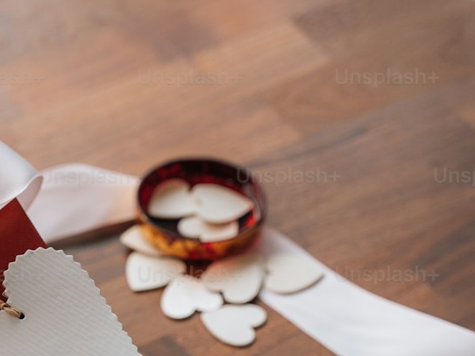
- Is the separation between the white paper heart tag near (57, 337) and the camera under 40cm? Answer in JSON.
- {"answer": false}
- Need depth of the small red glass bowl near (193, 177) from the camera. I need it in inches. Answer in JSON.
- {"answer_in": 46.7}
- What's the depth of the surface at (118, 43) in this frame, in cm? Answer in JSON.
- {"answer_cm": 130.2}
